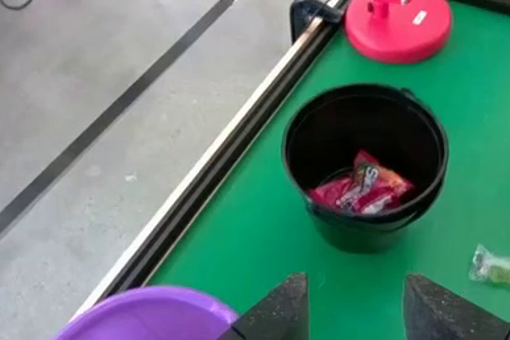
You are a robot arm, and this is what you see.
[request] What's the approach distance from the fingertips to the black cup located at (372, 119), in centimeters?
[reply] 34.8
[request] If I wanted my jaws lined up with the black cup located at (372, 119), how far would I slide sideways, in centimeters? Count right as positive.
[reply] +4.3
